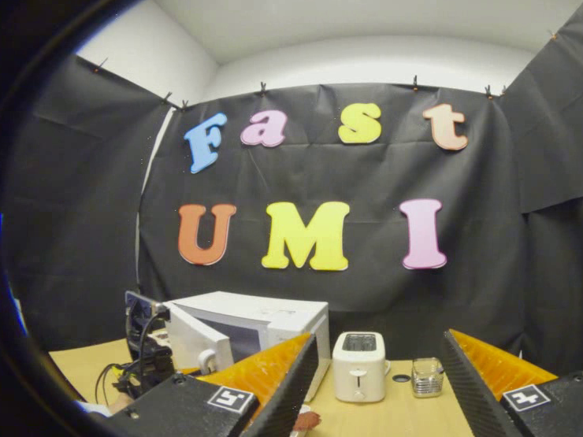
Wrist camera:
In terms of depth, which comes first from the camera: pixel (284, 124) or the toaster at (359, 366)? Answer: The toaster at (359, 366).
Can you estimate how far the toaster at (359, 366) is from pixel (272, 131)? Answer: 45.1 inches.
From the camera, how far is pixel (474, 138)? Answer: 33.0 inches.
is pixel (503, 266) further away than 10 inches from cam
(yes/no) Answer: Yes.
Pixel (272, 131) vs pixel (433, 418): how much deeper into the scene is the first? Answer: 33.9 inches.
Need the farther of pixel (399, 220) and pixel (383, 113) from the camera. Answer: Pixel (383, 113).
